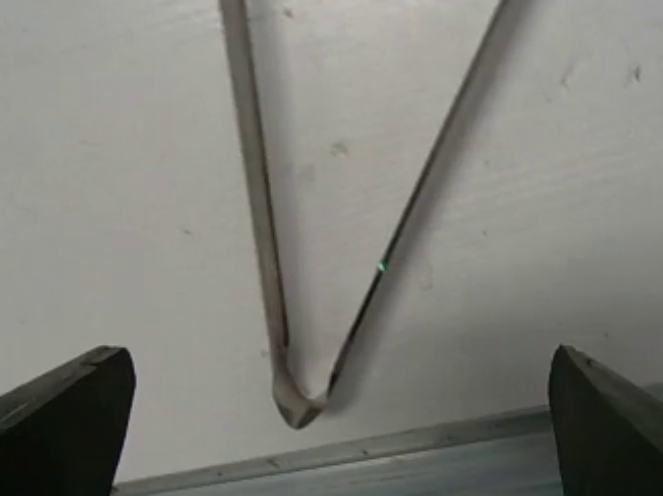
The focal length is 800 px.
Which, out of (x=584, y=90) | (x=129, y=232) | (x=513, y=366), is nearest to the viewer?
(x=584, y=90)

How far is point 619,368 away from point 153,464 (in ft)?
0.600

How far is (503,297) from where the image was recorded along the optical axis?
0.896 ft

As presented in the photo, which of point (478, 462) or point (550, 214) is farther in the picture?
point (478, 462)

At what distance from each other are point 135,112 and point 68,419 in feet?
0.605

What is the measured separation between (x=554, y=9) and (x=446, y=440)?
0.153 meters

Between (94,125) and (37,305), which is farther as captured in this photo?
(37,305)

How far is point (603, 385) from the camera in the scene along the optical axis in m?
0.120

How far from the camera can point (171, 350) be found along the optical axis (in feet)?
1.001

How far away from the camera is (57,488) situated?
11.8cm

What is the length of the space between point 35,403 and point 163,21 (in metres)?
0.194

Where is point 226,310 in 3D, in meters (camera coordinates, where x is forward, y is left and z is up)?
(0.297, 0.038, -0.023)

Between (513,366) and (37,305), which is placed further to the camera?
(37,305)

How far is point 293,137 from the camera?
0.277 m

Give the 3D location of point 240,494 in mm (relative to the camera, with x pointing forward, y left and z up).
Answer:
(313, 36, -98)

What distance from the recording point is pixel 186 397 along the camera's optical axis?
12.13 inches

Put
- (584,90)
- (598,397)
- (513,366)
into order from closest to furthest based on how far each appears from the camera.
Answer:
1. (598,397)
2. (584,90)
3. (513,366)

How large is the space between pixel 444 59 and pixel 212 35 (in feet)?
0.260

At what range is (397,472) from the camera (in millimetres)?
296

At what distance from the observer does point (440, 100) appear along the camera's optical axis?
264 mm

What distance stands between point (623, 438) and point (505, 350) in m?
0.172

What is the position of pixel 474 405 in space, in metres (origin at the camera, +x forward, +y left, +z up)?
(0.284, -0.052, -0.057)

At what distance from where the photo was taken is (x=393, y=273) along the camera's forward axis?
28.0 cm
